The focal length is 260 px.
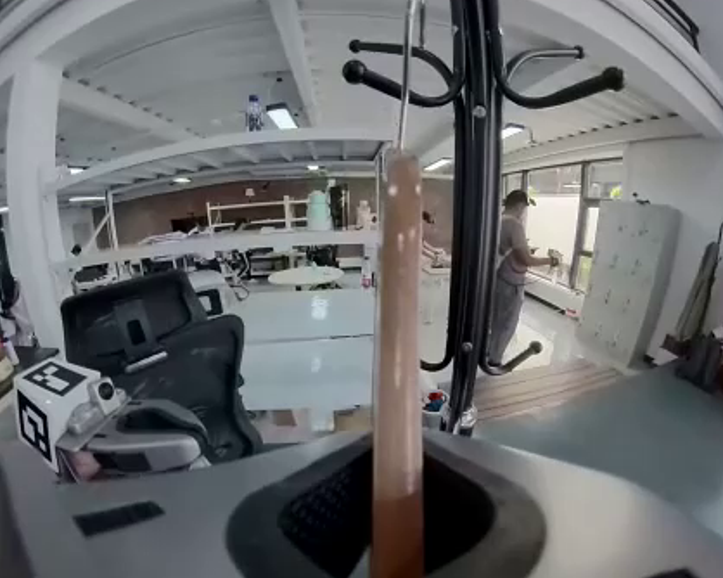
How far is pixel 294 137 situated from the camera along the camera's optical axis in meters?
0.998

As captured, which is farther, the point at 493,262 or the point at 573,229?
the point at 573,229

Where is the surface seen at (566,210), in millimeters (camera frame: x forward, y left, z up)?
(3664, -3502, 1408)

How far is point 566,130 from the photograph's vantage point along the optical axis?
2.910 m

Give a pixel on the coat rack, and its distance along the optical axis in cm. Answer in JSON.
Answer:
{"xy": [473, 125], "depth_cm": 22.2}

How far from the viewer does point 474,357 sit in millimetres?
291

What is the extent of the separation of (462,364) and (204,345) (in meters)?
0.617

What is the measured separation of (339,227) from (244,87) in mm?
2511

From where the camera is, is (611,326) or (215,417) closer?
(215,417)

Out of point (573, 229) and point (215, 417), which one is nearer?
point (215, 417)

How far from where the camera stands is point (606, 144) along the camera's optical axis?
2.464m

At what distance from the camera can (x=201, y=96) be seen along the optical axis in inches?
93.11

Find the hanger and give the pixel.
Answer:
(396, 350)

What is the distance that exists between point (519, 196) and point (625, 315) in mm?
1991

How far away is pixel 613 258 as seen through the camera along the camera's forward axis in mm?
2316

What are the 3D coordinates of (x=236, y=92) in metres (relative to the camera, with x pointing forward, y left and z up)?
(2.426, 1.427, 2.171)

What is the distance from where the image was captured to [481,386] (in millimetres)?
1948

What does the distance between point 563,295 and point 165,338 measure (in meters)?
4.908

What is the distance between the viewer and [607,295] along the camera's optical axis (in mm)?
2407
